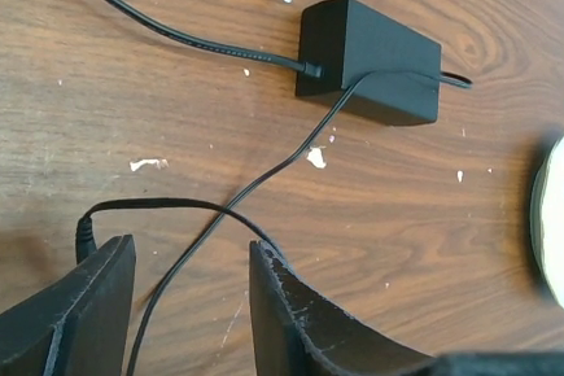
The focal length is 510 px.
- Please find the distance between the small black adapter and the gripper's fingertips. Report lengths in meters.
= 0.191
